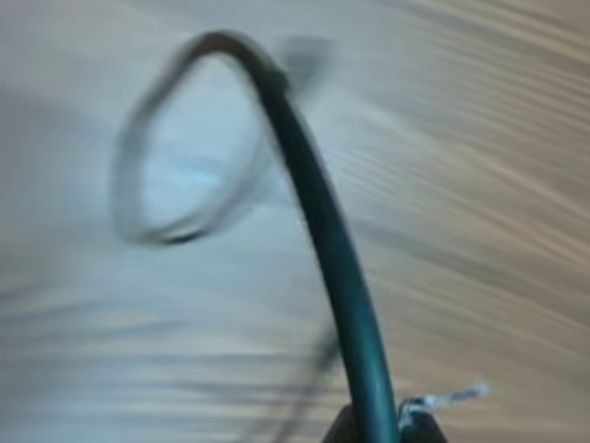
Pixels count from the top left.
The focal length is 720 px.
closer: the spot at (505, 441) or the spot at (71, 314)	The spot at (71, 314).
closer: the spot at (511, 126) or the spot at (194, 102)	The spot at (194, 102).
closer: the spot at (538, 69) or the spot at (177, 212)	The spot at (177, 212).
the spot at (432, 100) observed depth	47.3 cm.
